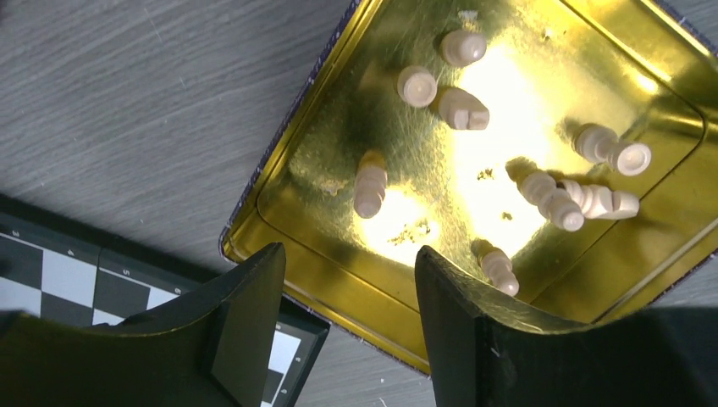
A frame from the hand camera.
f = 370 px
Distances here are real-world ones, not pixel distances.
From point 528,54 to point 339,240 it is 133 millimeters.
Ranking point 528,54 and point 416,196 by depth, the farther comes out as point 416,196.
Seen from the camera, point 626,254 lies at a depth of 178 millimeters.
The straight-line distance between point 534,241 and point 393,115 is 106 millimeters.
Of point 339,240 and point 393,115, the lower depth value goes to point 393,115.
